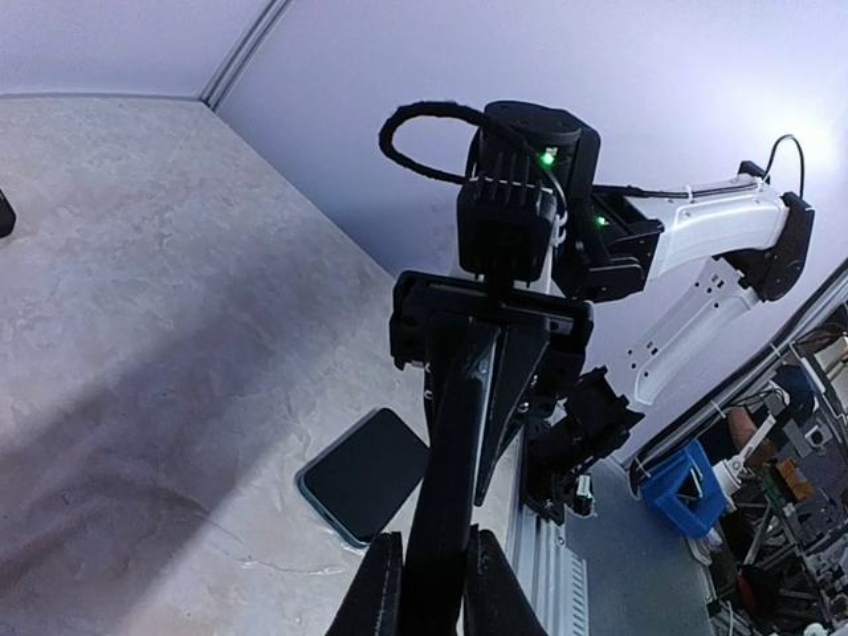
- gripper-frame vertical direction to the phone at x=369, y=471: Down
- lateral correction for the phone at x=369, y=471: Left
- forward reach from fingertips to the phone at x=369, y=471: 0.210 meters
